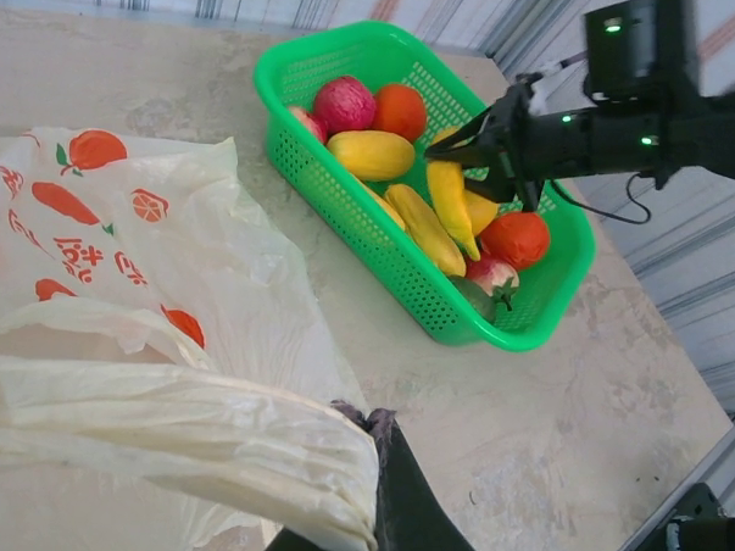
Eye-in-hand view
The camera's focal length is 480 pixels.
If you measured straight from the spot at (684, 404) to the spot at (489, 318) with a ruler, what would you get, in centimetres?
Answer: approx. 37.8 centimeters
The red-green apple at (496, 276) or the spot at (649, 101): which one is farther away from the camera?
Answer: the red-green apple at (496, 276)
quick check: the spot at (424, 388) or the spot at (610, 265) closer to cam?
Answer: the spot at (424, 388)
